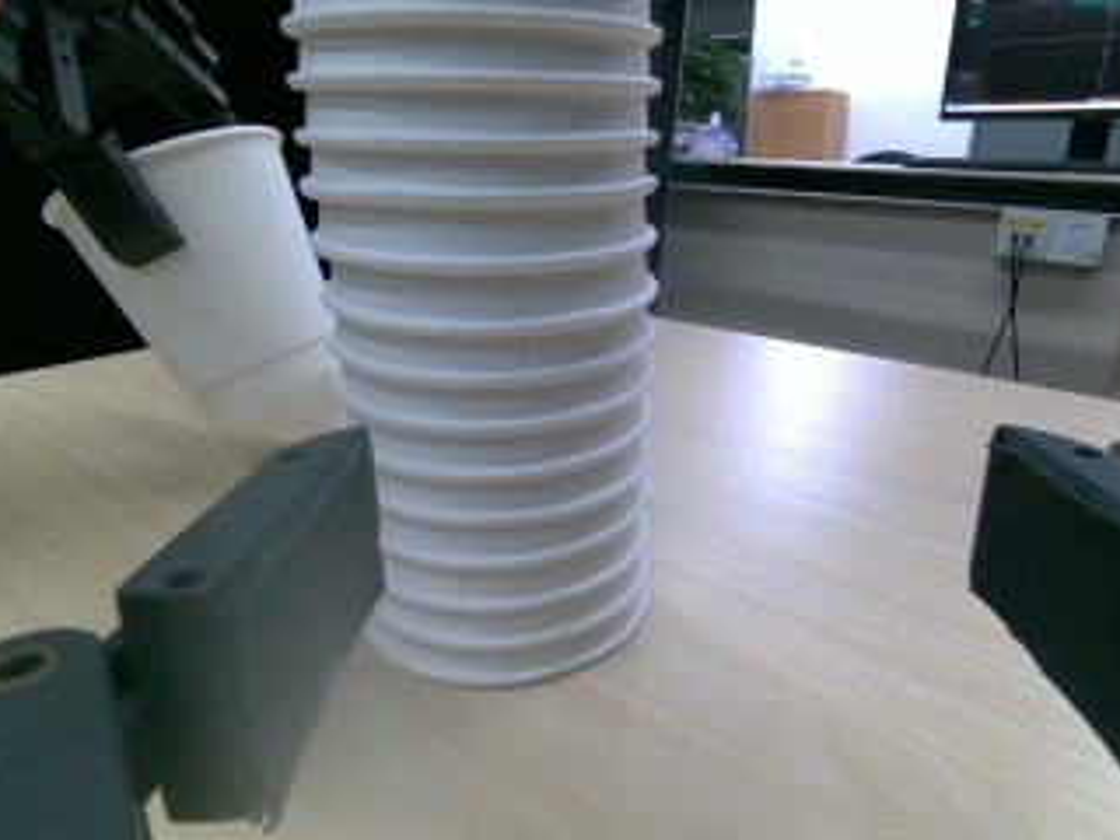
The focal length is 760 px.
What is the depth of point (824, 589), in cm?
24.0
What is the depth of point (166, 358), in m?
0.284
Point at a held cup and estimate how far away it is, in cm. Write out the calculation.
Location: (218, 264)
Edge pixels: (148, 144), (250, 366)
Size in pixels = √((250 - 148)² + (366 - 144)²) = 244 px
Real size ≈ 8.2 cm
Depth = focal length · real size / size in pixels = 760 · 8.2 / 244 = 25.5 cm
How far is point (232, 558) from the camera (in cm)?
7.0
